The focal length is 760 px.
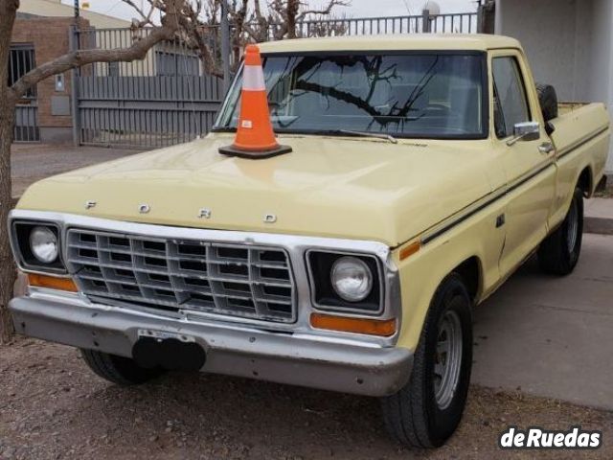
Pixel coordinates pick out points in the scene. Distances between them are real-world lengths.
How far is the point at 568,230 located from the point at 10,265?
14.4ft

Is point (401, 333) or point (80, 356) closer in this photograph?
point (401, 333)

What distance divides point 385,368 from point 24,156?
14.1 metres

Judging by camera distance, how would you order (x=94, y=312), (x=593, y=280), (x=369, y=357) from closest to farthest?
(x=369, y=357) → (x=94, y=312) → (x=593, y=280)

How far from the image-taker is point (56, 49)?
17.8 m

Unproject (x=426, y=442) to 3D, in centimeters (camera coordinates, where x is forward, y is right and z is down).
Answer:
(341, 54, 95)

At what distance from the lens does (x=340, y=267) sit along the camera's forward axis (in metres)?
2.98

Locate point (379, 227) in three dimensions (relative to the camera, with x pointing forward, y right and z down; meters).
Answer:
(2.91, 0.28, -0.01)

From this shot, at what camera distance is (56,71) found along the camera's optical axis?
5.28 meters

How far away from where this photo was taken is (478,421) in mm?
3865

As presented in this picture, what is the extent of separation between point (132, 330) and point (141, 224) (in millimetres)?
463

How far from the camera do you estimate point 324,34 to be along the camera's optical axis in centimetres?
1349

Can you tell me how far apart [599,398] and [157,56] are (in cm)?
1372

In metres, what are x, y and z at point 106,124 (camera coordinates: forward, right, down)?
(16.67, -4.39, -2.32)

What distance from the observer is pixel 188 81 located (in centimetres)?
1510

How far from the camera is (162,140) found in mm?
15891

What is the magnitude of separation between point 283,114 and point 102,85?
1260 centimetres

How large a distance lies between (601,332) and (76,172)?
3.57 meters

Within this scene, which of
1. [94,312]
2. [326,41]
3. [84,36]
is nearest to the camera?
[94,312]

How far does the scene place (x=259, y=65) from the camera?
408 cm

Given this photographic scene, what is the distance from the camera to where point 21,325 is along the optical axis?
3.62m

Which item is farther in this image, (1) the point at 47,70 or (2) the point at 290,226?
(1) the point at 47,70

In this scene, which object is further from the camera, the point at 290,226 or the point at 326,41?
the point at 326,41
